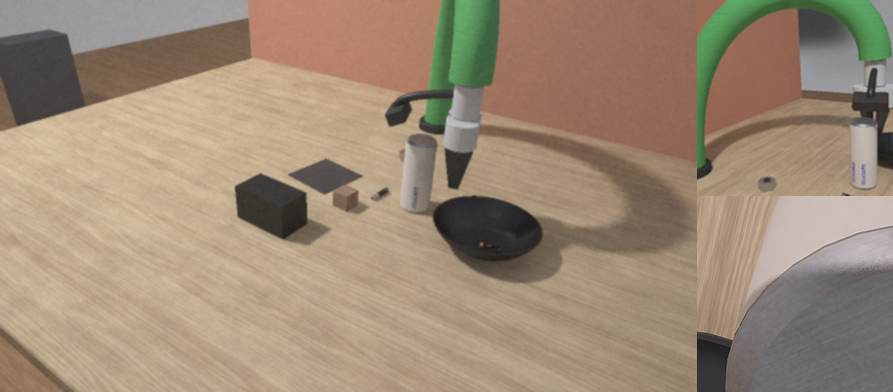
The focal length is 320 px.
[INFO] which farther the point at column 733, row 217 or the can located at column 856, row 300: point at column 733, row 217
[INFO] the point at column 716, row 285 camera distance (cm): 18.3
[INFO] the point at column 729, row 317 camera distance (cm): 19.1
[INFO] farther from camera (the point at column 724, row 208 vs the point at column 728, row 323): point at column 728, row 323
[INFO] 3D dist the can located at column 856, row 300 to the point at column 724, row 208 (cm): 14.1
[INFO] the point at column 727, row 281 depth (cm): 18.2
